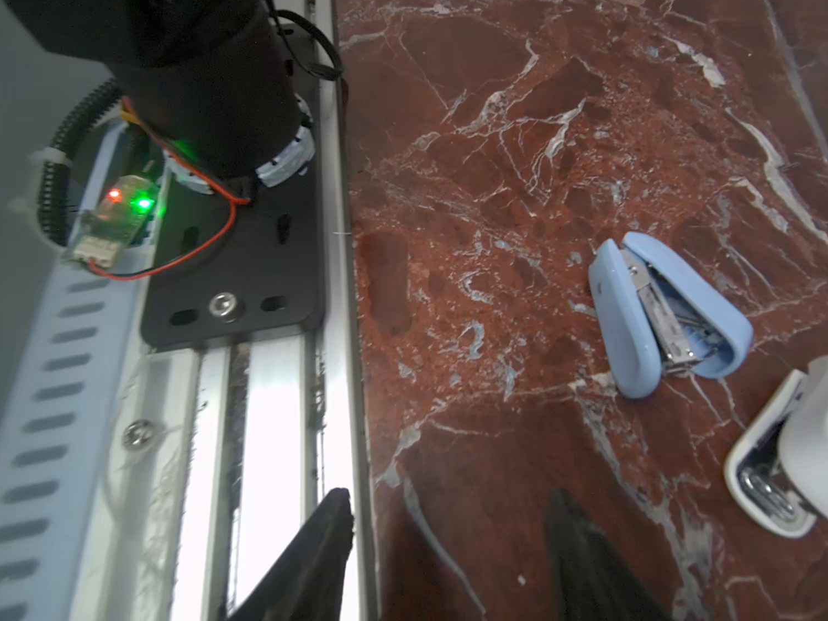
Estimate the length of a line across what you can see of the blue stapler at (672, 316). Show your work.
Actual size ≈ 5.1 cm
Endpoints: (653, 238), (686, 369)
Apparent size = √((686 - 653)² + (369 - 238)²) = 135 px
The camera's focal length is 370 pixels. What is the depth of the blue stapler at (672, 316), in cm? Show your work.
Depth = focal length × actual size / apparent size = 370 × 5.1 / 135 = 14.0 cm
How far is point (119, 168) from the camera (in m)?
0.195
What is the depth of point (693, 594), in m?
0.121
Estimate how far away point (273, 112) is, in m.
0.163
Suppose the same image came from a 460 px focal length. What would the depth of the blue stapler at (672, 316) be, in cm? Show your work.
Depth = focal length × actual size / apparent size = 460 × 5.1 / 135 = 17.4 cm
